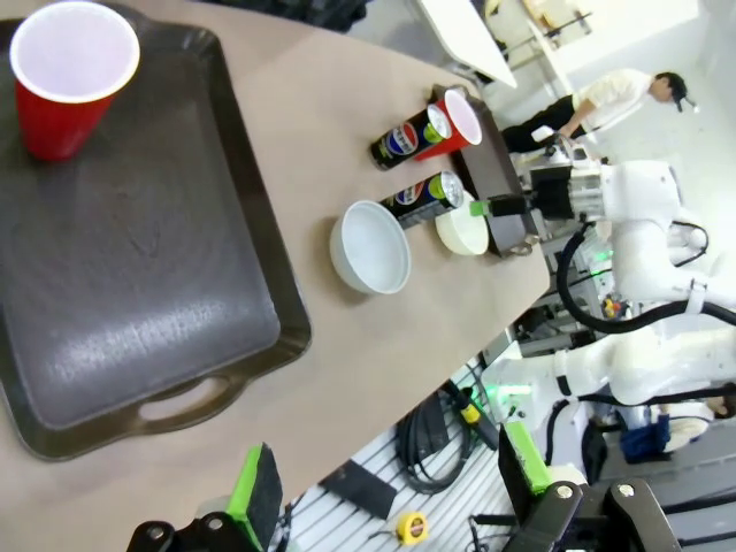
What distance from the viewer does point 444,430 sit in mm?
794

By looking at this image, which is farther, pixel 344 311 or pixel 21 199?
pixel 344 311

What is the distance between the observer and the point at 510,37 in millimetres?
3643

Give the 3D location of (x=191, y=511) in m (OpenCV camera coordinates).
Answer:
(-0.145, 0.196, 0.306)

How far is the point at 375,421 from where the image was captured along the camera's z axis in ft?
1.603

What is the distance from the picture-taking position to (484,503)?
86.6cm

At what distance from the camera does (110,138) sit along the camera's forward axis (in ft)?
1.041

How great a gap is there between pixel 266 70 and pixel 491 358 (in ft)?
2.815

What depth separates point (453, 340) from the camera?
65.0 centimetres

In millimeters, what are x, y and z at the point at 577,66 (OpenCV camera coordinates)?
(2142, -2142, 3299)

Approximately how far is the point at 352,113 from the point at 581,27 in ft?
13.396

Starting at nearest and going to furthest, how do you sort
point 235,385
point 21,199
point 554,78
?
1. point 21,199
2. point 235,385
3. point 554,78

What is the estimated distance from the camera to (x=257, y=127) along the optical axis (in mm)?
461

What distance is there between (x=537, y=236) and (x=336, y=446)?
2.636 feet

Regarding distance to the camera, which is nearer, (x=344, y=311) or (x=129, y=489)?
(x=129, y=489)

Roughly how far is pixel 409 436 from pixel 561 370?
0.431 metres

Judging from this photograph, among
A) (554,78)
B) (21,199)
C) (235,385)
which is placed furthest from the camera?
(554,78)

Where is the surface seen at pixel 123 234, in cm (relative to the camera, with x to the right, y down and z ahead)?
(-20.0, -4.3, 31.5)

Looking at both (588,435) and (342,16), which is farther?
(588,435)

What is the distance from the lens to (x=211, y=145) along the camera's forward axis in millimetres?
400

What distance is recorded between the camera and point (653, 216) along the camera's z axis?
1.488 ft

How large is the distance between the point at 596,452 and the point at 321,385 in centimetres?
260.3

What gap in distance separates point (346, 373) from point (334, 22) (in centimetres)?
58.6
